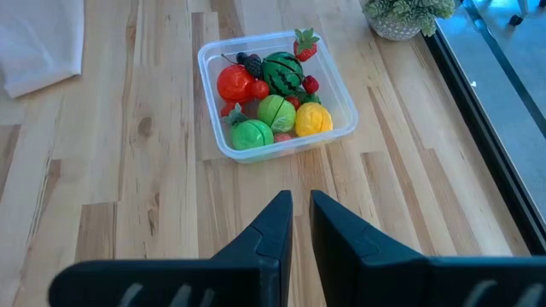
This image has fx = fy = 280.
Left/right direction to push the potted plant to the strawberry seen at x=305, y=42: left.
To reach the potted plant, the striped dark green melon would have to move horizontally in the image, toward the right.
The potted plant seen at x=398, y=17 reaches the produce seen at x=313, y=118 after moving, by the camera's directions, 5.7 inches left, 6.6 inches down and 2.4 inches back.
